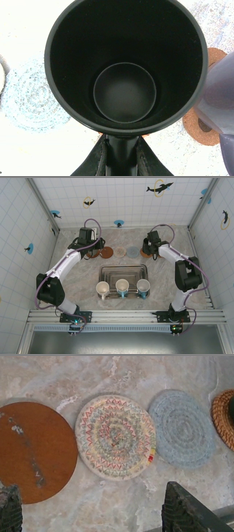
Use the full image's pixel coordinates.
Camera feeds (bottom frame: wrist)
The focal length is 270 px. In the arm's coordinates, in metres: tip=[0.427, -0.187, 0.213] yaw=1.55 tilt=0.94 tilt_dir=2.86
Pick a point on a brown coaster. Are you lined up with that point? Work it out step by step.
Brown coaster: pixel (26, 451)
Where the gripper would land if it went straight down: (24, 514)
Error right in the image ~ -0.005 m
Error up in the image ~ 0.061 m
Image right, in the arm's axes = (cos(yaw), sin(yaw)) = (cos(1.55), sin(1.55)) = (0.021, 1.000)
Image up, in the arm's axes = (-sin(yaw), cos(yaw)) = (-1.000, 0.021)
Move = error right * image right + error up * image up = -0.005 * (0.021, 1.000) + 0.061 * (-1.000, 0.021) = (-0.061, -0.004) m
New position = tip + move = (0.427, -0.187) + (-0.061, -0.004) = (0.366, -0.191) m
Length of the move = sqrt((-0.061)**2 + (-0.004)**2) = 0.061 m
Lined up (within 0.02 m)? 0.061 >= 0.02, so no
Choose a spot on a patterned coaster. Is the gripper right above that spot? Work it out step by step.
Patterned coaster: pixel (115, 436)
Where the gripper would land if it went straight down: (24, 514)
Error right in the image ~ 0.099 m
Error up in the image ~ 0.089 m
Image right, in the arm's axes = (cos(yaw), sin(yaw)) = (cos(1.55), sin(1.55)) = (0.021, 1.000)
Image up, in the arm's axes = (-sin(yaw), cos(yaw)) = (-1.000, 0.021)
Move = error right * image right + error up * image up = 0.099 * (0.021, 1.000) + 0.089 * (-1.000, 0.021) = (-0.087, 0.101) m
New position = tip + move = (0.427, -0.187) + (-0.087, 0.101) = (0.340, -0.086) m
Length of the move = sqrt((-0.087)**2 + 0.101**2) = 0.133 m
Lined up (within 0.02 m)? 0.133 >= 0.02, so no
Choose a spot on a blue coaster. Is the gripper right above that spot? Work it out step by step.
Blue coaster: pixel (183, 427)
Where the gripper would land if it went straight down: (24, 514)
Error right in the image ~ 0.200 m
Error up in the image ~ 0.110 m
Image right, in the arm's axes = (cos(yaw), sin(yaw)) = (cos(1.55), sin(1.55)) = (0.021, 1.000)
Image up, in the arm's axes = (-sin(yaw), cos(yaw)) = (-1.000, 0.021)
Move = error right * image right + error up * image up = 0.200 * (0.021, 1.000) + 0.110 * (-1.000, 0.021) = (-0.106, 0.202) m
New position = tip + move = (0.427, -0.187) + (-0.106, 0.202) = (0.321, 0.015) m
Length of the move = sqrt((-0.106)**2 + 0.202**2) = 0.228 m
Lined up (within 0.02 m)? 0.228 >= 0.02, so no
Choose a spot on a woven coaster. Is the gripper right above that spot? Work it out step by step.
Woven coaster: pixel (228, 424)
Where the gripper would land if it went straight down: (24, 514)
Error right in the image ~ 0.277 m
Error up in the image ~ 0.123 m
Image right, in the arm's axes = (cos(yaw), sin(yaw)) = (cos(1.55), sin(1.55)) = (0.021, 1.000)
Image up, in the arm's axes = (-sin(yaw), cos(yaw)) = (-1.000, 0.021)
Move = error right * image right + error up * image up = 0.277 * (0.021, 1.000) + 0.123 * (-1.000, 0.021) = (-0.117, 0.280) m
New position = tip + move = (0.427, -0.187) + (-0.117, 0.280) = (0.310, 0.093) m
Length of the move = sqrt((-0.117)**2 + 0.280**2) = 0.303 m
Lined up (within 0.02 m)? 0.303 >= 0.02, so no
